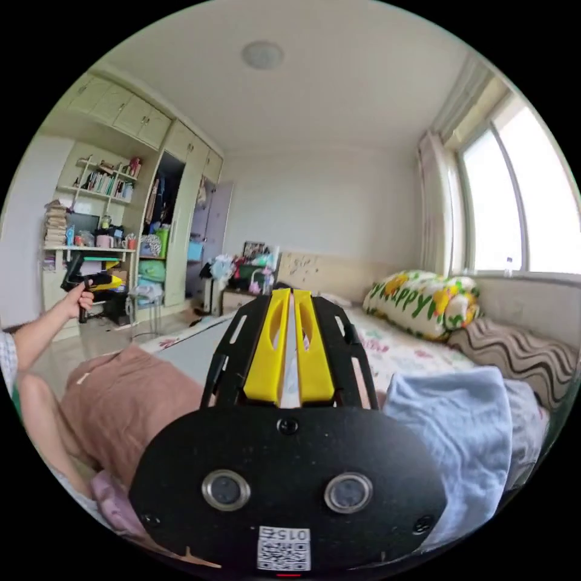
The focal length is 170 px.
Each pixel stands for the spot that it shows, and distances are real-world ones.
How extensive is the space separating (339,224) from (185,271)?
258.3cm

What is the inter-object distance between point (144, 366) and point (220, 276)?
6.644ft

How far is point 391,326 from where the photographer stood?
4.609 ft

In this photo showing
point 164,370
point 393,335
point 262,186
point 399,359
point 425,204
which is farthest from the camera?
point 262,186

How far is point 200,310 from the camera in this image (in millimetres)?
2266

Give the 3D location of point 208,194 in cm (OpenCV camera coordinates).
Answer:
(-157.7, -189.0, 273.0)

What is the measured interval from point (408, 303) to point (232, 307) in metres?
1.973

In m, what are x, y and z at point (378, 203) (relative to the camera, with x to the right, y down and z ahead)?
(1.374, -1.417, 2.277)

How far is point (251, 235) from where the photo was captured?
2.727m

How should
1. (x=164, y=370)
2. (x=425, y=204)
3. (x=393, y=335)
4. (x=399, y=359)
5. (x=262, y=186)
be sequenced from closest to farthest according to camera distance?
(x=164, y=370), (x=399, y=359), (x=393, y=335), (x=425, y=204), (x=262, y=186)

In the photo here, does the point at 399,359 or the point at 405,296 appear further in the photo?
the point at 405,296

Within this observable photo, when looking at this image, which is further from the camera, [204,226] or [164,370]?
[204,226]

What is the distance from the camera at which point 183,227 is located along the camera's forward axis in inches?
88.84

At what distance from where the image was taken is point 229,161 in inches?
107.02

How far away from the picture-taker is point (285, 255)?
2599 mm

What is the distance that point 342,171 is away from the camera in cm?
234.4

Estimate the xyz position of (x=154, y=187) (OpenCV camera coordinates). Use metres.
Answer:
(-1.852, -1.437, 1.594)

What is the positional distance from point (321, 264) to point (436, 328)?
5.802ft

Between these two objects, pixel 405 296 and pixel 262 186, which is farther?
pixel 262 186

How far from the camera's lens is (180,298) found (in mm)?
2472

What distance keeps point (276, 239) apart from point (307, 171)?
130.9 centimetres

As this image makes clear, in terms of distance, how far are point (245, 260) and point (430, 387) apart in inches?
99.06

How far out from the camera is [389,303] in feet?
4.963
